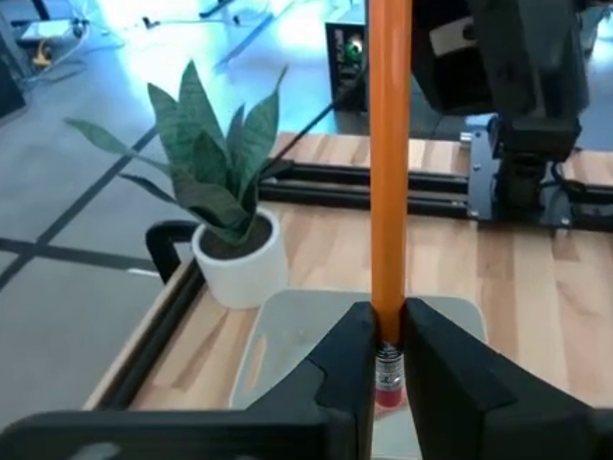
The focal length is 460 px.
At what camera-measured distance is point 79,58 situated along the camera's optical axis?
143.42 inches

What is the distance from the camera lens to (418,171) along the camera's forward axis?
2.088ft

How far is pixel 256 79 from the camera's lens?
9.825ft

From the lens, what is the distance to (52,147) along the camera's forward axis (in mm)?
2637

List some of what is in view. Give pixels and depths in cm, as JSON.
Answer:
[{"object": "pencil", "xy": [390, 152], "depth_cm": 8.5}]

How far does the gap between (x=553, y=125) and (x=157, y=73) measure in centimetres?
321.3

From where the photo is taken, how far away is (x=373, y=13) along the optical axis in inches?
3.08

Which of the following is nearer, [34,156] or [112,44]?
[34,156]

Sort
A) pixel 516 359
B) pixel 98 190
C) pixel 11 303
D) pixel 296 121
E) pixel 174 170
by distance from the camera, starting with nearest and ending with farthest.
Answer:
pixel 174 170 → pixel 516 359 → pixel 11 303 → pixel 98 190 → pixel 296 121

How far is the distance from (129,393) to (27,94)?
343.8 cm

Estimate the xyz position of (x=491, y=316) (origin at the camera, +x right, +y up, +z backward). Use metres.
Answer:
(0.196, -0.091, -0.464)

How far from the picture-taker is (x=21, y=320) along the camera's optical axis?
5.509ft

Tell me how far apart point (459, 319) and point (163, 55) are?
11.824ft

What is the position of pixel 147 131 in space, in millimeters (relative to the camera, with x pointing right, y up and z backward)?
(-888, 557, -2661)

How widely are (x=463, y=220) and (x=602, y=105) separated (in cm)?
224.8

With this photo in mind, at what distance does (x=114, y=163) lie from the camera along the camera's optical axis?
2.433m

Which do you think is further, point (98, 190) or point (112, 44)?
point (112, 44)

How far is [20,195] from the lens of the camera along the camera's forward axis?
2301mm
